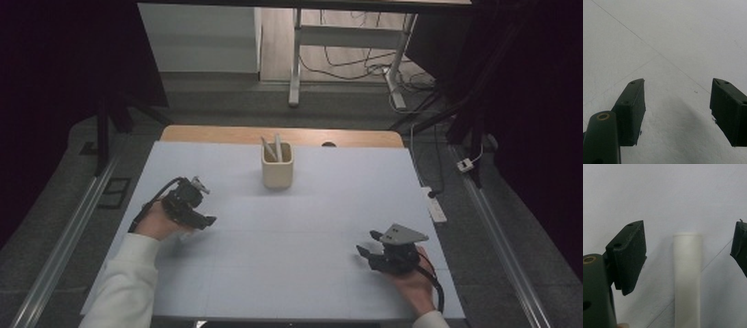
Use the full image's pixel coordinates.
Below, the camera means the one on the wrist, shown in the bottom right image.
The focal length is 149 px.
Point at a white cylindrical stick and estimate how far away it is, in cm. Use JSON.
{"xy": [688, 277], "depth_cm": 11.4}
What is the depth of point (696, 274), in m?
0.115
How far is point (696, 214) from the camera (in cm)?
14.0
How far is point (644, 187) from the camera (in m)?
0.144
